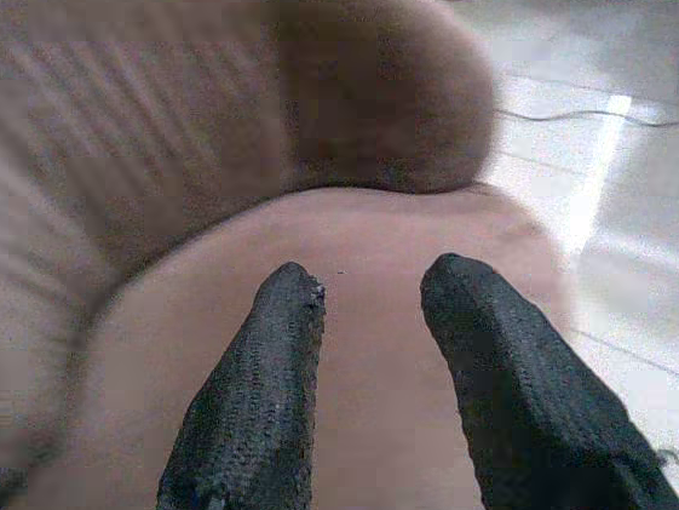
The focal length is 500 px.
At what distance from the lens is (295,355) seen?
0.237 feet

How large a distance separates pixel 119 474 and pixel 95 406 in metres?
0.094

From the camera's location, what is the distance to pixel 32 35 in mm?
557

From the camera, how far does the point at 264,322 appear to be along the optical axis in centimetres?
7.8

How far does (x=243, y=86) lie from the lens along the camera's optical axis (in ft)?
2.213

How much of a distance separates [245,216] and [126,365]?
291 mm

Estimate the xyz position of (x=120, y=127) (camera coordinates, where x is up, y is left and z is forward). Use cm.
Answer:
(16.0, 27.7, 61.0)

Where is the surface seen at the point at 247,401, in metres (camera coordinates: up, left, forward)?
(-0.019, 0.012, 0.063)

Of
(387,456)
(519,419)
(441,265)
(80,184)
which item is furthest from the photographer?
(80,184)

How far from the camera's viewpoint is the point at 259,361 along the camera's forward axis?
0.068 m

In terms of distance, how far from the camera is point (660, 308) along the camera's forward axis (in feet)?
3.294

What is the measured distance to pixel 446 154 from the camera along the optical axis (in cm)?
69.2

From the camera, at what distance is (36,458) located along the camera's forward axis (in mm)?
474

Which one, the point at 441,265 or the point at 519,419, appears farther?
the point at 441,265

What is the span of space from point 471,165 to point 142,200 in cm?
46.2

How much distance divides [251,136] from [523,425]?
0.687 m

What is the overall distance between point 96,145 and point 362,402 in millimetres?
443

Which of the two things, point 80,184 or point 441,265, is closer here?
point 441,265

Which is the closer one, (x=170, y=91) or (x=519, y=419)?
(x=519, y=419)

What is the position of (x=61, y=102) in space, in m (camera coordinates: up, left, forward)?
(0.180, 0.329, 0.569)

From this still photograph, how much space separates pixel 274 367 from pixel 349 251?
0.583 m

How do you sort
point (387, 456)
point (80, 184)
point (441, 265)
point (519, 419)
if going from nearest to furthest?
point (519, 419), point (441, 265), point (387, 456), point (80, 184)

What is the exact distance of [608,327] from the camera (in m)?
0.991
